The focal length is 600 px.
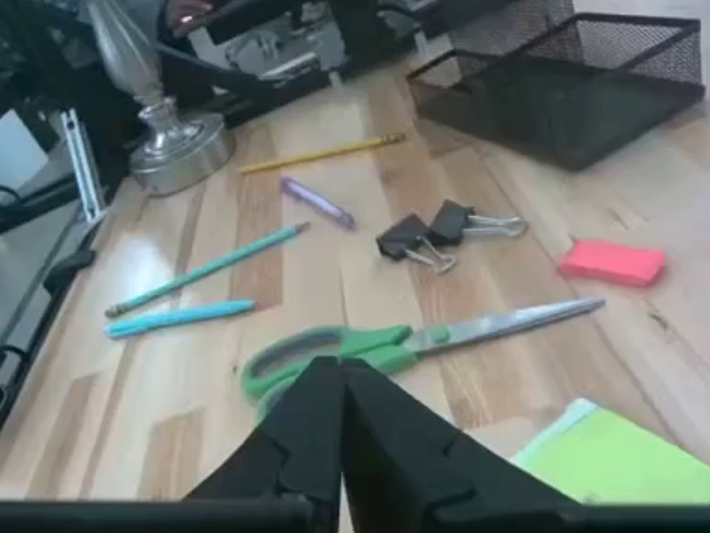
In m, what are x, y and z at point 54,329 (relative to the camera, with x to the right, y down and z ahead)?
(-0.270, 0.056, 0.507)

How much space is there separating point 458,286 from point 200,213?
31.4cm

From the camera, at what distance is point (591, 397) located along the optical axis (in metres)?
0.274

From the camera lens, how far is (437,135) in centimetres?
52.3

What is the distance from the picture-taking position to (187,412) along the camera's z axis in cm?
35.7

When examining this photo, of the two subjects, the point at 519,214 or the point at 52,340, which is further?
the point at 52,340

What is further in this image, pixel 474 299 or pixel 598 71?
pixel 598 71

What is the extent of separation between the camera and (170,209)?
0.620 meters

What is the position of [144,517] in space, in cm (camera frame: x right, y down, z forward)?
(-1.2, 1.5, 3.4)

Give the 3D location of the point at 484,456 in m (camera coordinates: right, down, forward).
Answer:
(0.015, 0.022, 0.071)

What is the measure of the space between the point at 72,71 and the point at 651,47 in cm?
61.9

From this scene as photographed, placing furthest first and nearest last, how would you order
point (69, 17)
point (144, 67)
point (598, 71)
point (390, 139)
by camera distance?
1. point (69, 17)
2. point (144, 67)
3. point (390, 139)
4. point (598, 71)

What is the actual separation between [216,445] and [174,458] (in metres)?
0.028

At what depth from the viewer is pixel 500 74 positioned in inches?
18.68

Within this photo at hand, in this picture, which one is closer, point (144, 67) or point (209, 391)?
point (209, 391)

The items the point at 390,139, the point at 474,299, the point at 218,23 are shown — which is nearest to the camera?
the point at 474,299

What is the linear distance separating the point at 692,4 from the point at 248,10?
2.617 feet

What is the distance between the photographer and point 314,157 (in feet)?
1.907

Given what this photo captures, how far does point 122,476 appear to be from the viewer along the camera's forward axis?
0.332 metres

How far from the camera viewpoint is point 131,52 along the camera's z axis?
2.004 feet

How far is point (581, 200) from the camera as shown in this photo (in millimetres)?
385

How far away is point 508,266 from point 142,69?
461 mm

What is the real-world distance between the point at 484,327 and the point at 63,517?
0.304 metres
